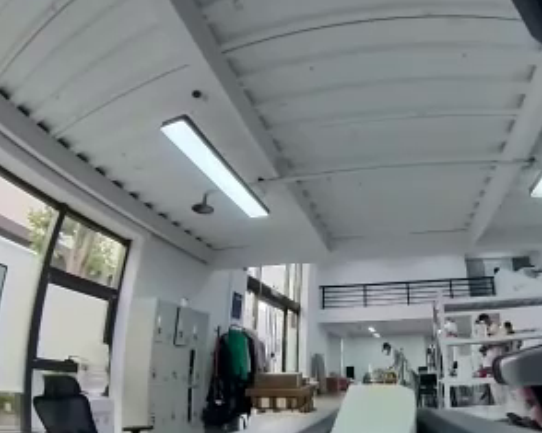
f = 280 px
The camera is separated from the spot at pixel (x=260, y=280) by 198.7 inches.
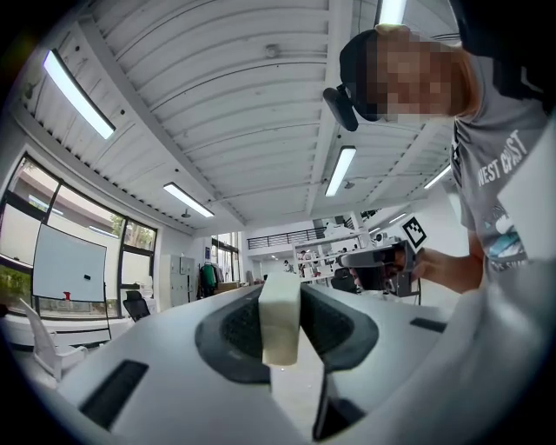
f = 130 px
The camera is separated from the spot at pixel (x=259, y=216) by 152.6 inches.
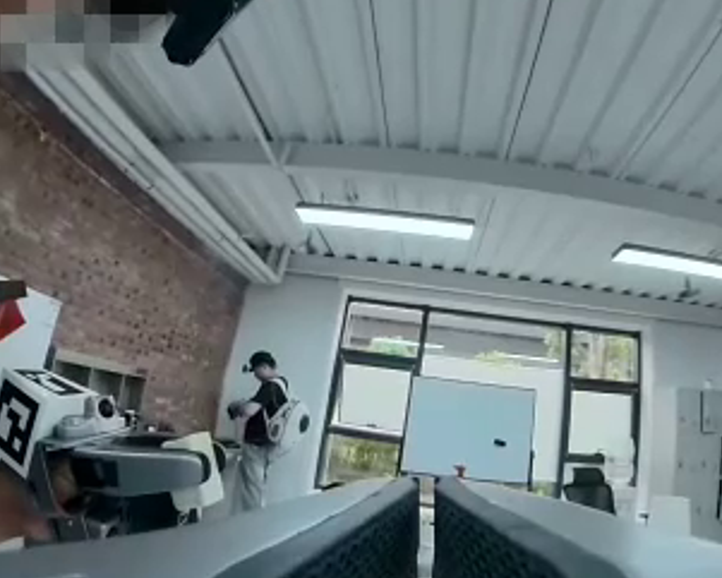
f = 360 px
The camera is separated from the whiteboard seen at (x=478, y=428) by 119.0 inches.
